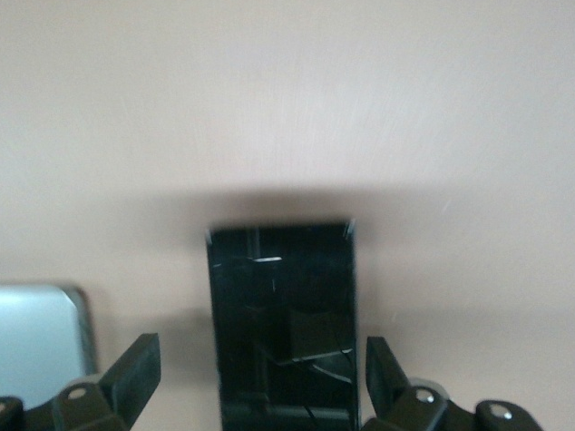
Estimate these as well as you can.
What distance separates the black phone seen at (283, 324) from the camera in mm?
The depth is 161 mm.
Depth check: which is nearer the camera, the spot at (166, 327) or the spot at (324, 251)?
It looks like the spot at (324, 251) is nearer.
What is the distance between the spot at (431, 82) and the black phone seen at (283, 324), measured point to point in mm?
Somewhere around 131 mm.
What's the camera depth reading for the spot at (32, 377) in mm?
It's roughly 185 mm from the lens.
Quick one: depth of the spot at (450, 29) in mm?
Around 158 mm.
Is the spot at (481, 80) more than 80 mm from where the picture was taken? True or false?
true
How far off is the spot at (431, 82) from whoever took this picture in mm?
161 mm from the camera.
